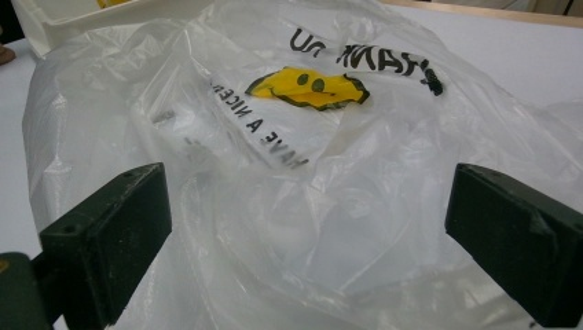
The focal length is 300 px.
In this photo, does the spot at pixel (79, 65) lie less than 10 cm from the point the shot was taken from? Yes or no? no
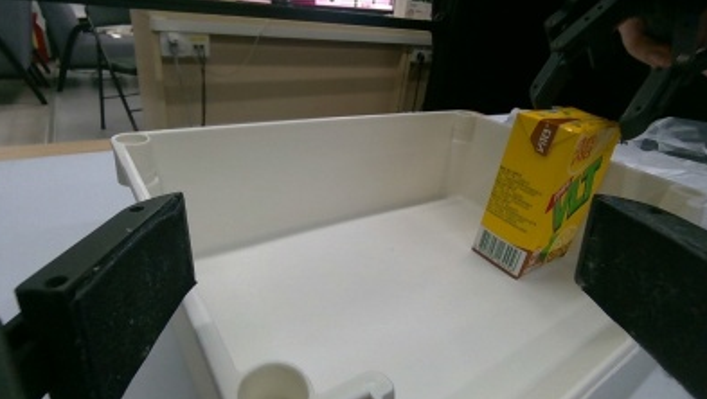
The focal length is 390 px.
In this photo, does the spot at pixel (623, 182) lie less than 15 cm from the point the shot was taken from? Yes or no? no
